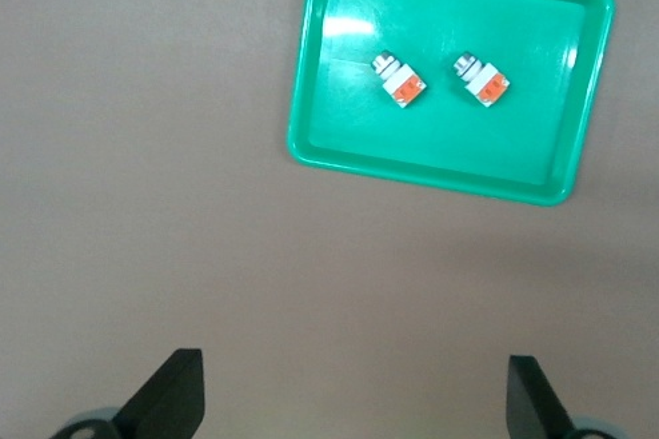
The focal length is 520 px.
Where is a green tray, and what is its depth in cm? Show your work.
Pixel: (424, 7)
Edge pixels: (300, 47), (592, 97)
Apparent size = √((592 - 300)² + (97 - 47)²) = 296 px
True size ≈ 33.4 cm
Depth = focal length · true size / apparent size = 520 · 33.4 / 296 = 58.7 cm
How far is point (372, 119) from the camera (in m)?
0.616
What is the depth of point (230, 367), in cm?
68.6
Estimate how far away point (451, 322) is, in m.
0.664
